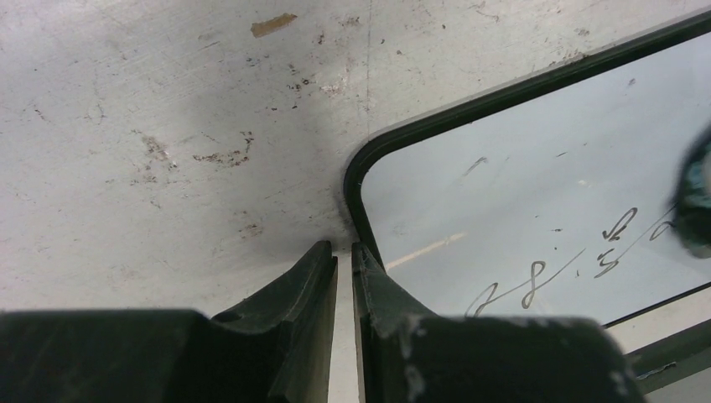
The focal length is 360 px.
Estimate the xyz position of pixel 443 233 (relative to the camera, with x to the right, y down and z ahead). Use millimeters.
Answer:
(39, 12, 160)

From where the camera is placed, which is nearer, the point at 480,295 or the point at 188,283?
the point at 188,283

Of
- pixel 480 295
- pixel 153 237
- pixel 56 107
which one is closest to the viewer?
pixel 56 107

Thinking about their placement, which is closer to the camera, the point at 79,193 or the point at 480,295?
the point at 79,193

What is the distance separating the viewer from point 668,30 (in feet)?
0.420

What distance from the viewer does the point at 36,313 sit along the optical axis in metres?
0.034

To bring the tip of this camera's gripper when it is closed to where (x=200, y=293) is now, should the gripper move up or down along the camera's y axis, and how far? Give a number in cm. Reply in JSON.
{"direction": "down", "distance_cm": 1.9}

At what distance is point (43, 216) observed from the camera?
112 millimetres

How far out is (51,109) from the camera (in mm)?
96

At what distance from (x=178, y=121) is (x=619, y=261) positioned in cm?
23.2

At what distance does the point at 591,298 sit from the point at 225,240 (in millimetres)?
219

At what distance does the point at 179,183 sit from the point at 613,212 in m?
0.194

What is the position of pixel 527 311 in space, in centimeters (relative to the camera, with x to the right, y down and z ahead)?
(10.4, 6.3, 21.6)

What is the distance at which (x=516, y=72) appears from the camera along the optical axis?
12.4 centimetres

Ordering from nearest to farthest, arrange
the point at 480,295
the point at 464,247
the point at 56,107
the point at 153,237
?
the point at 56,107 → the point at 153,237 → the point at 464,247 → the point at 480,295

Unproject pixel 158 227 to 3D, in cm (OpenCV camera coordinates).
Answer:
(-6.8, 0.7, 12.5)

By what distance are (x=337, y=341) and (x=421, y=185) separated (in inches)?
3.97

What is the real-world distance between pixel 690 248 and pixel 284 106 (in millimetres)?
228

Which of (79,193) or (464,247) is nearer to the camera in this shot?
(79,193)

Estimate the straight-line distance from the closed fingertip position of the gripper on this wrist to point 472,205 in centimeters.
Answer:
5.8

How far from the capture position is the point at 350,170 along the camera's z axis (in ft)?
0.426

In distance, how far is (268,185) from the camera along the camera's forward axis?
0.127 m

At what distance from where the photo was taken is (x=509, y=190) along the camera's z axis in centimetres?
15.3

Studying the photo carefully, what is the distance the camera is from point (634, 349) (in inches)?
11.49

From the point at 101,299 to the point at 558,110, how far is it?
0.617 feet

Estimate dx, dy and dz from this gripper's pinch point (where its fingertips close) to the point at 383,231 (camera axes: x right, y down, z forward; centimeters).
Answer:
(1.8, -0.6, 0.2)

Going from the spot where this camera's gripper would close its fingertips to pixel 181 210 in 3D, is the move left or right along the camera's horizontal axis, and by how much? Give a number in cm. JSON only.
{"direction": "left", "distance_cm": 5.4}
